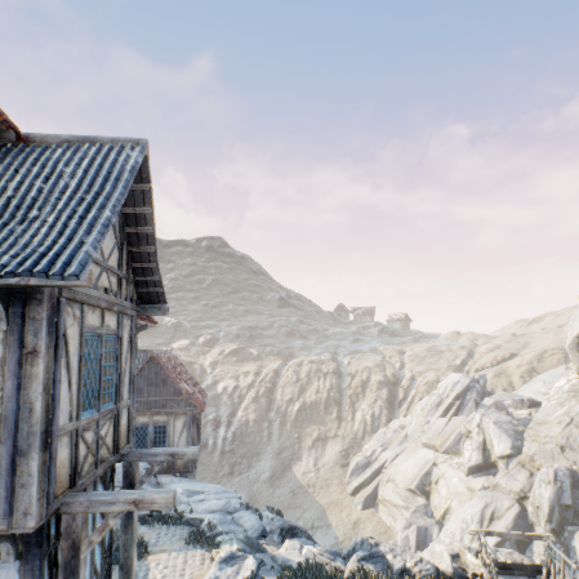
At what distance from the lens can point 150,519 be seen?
14.4m

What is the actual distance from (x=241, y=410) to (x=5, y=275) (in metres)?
49.0

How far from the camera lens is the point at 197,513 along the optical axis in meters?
14.8

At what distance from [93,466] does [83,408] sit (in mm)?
1156

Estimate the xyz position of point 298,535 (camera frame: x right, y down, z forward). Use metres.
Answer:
(0.32, 8.32, 13.61)

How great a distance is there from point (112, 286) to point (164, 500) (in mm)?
4041

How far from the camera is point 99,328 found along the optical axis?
7.16 meters

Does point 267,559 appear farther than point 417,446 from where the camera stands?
No

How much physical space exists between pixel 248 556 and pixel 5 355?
8.81 meters

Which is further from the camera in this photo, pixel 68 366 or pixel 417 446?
pixel 417 446

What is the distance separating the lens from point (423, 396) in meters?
50.0

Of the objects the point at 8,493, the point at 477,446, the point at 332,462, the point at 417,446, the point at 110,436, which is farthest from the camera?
the point at 332,462

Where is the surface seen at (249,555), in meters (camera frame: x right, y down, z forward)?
(-1.06, 7.16, 10.88)

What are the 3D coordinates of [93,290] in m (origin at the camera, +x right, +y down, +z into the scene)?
(-3.23, 0.04, 6.92)

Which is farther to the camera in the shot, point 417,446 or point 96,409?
point 417,446

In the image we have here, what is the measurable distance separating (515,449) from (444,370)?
2760 cm

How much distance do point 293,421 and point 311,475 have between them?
30.3 ft

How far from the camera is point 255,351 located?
71723 mm

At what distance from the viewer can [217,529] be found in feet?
43.3

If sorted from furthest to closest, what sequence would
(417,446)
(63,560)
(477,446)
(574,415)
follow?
(417,446) → (477,446) → (574,415) → (63,560)

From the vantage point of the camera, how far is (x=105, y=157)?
741 cm

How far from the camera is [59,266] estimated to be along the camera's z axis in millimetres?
5104

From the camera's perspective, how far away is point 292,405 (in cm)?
5292
